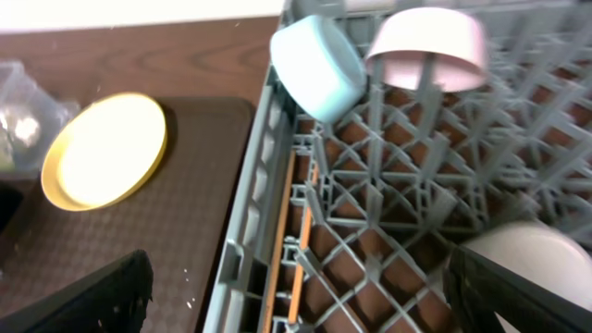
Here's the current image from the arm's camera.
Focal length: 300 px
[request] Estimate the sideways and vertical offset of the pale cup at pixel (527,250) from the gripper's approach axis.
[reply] Right 143mm, then down 52mm
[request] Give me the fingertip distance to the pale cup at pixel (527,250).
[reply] About 169mm
